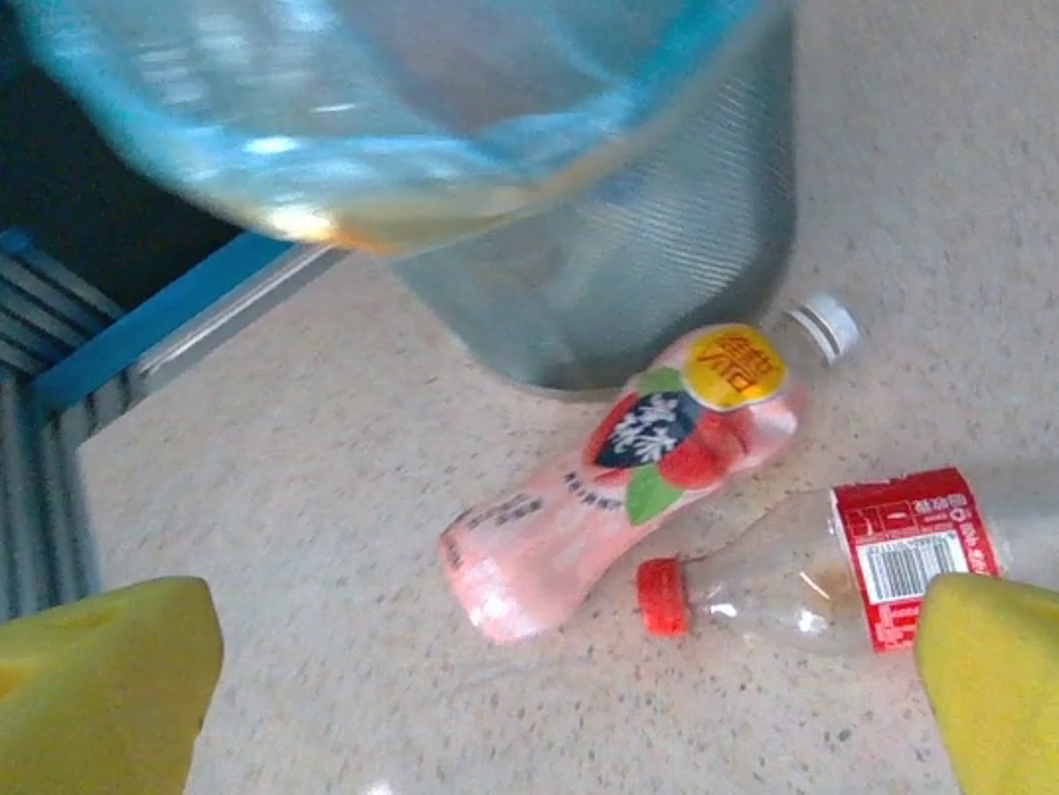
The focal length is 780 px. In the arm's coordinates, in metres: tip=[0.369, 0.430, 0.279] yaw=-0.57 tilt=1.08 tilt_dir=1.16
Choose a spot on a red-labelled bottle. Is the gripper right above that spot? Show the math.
Red-labelled bottle: at (903, 562)
Where the gripper would land: (758, 777)
Offset right in the image ≈ 0.064 m
Offset up in the image ≈ 0.060 m
Image right, in the arm's axes = (cos(yaw), sin(yaw)) = (cos(-0.57), sin(-0.57)) = (0.842, -0.540)
Image up, in the arm's axes = (-sin(yaw), cos(yaw)) = (0.540, 0.842)
Move = offset right * image right + offset up * image up = 0.064 * (0.842, -0.540) + 0.060 * (0.540, 0.842) = (0.086, 0.016) m
New position = tip + move = (0.369, 0.430) + (0.086, 0.016) = (0.455, 0.446) m
Distance to move = sqrt(0.086^2 + 0.016^2) = 0.087 m
Lined up (within 0.02 m)? 0.087 >= 0.02, so no
